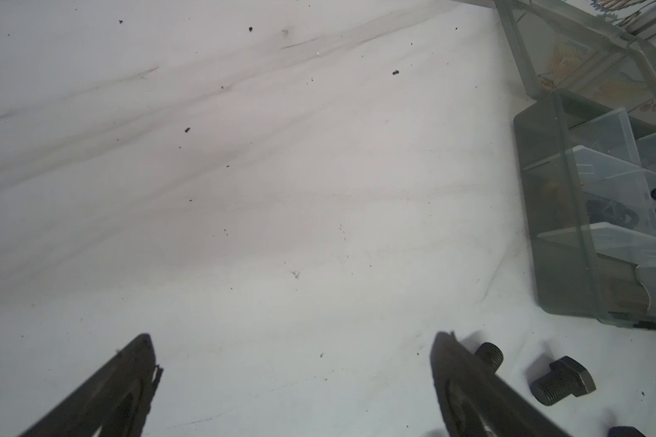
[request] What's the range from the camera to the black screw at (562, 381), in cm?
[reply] 21.5 centimetres
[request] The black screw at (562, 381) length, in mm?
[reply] 44 millimetres
